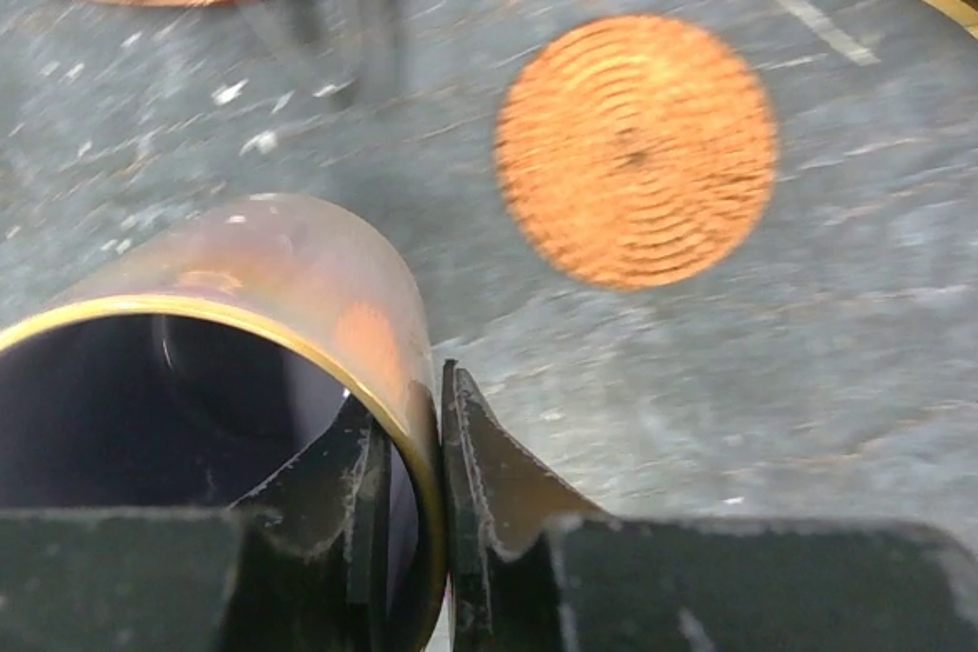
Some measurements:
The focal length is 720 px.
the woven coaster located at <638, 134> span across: 109 mm
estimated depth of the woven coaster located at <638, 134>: 282 mm
